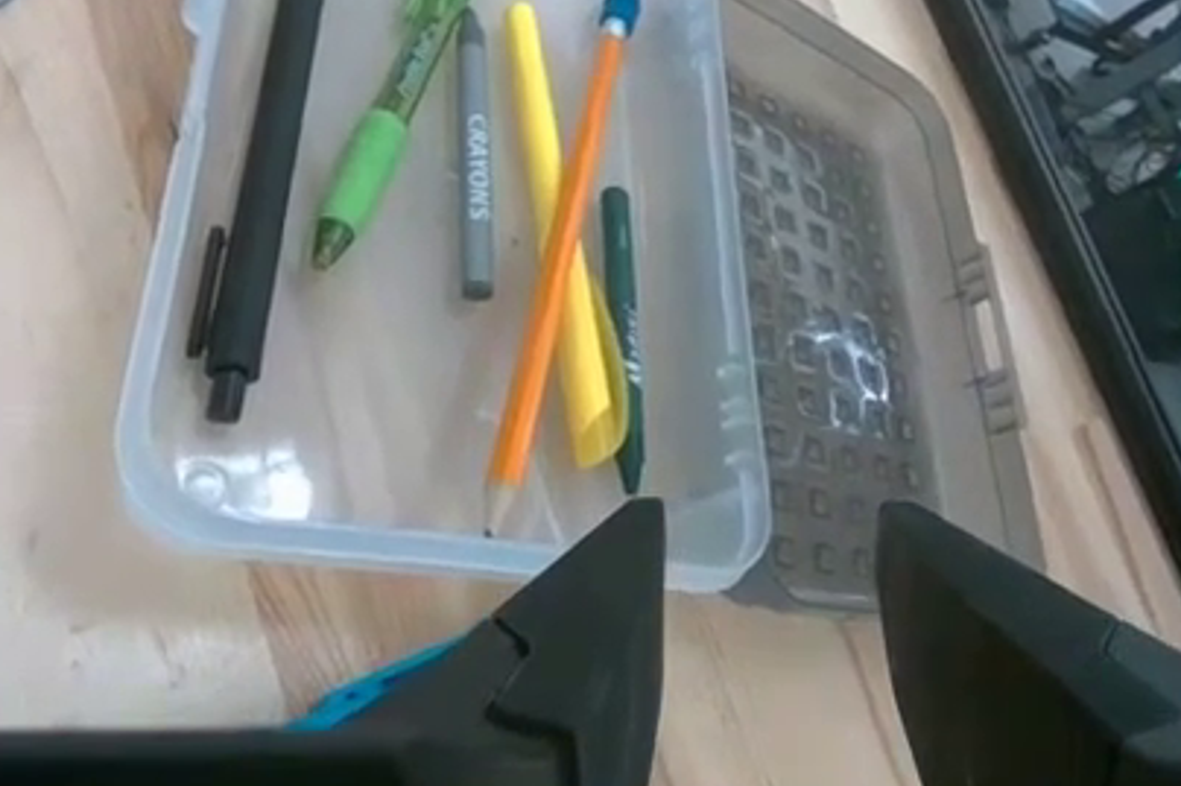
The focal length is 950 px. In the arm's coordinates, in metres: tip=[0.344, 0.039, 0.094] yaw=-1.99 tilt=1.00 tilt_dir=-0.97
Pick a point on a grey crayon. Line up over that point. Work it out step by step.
Grey crayon: at (477, 118)
Where the gripper would land: (366, 653)
Error right in the picture ≈ 0.006 m
Error up in the picture ≈ 0.135 m
Picture right, in the arm's axes = (cos(yaw), sin(yaw)) = (cos(-1.99), sin(-1.99)) = (-0.407, -0.913)
Picture up, in the arm's axes = (-sin(yaw), cos(yaw)) = (0.913, -0.407)
Move = error right × picture right + error up × picture up = 0.006 × (-0.407, -0.913) + 0.135 × (0.913, -0.407) = (0.121, -0.060) m
Target = tip + move = (0.344, 0.039) + (0.121, -0.060) = (0.465, -0.021) m
Distance to move = √(0.121² + (-0.060)²) = 0.135 m
Lined up before the move (within 0.02 m)? 0.135 ≥ 0.02, so no
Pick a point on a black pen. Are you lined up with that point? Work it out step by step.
Black pen: at (244, 249)
Where the gripper would land: (366, 653)
Error right in the picture ≈ -0.041 m
Error up in the picture ≈ 0.075 m
Picture right, in the arm's axes = (cos(yaw), sin(yaw)) = (cos(-1.99), sin(-1.99)) = (-0.407, -0.913)
Picture up, in the arm's axes = (-sin(yaw), cos(yaw)) = (0.913, -0.407)
Move = error right × picture right + error up × picture up = -0.041 × (-0.407, -0.913) + 0.075 × (0.913, -0.407) = (0.085, 0.007) m
Target = tip + move = (0.344, 0.039) + (0.085, 0.007) = (0.429, 0.046) m
Distance to move = √(0.085² + 0.007²) = 0.085 m
Lined up (within 0.02 m)? 0.085 ≥ 0.02, so no
